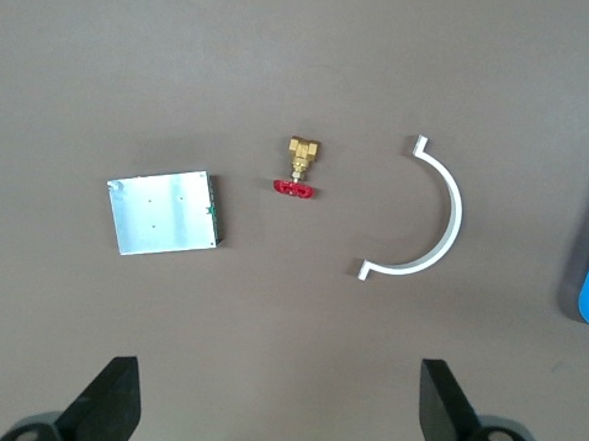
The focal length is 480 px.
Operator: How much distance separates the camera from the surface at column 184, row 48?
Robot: 606 mm
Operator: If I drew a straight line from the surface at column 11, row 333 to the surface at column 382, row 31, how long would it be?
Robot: 668 mm
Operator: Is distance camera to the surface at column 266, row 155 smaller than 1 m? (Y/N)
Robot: Y
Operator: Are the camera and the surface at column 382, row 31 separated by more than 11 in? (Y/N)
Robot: Y
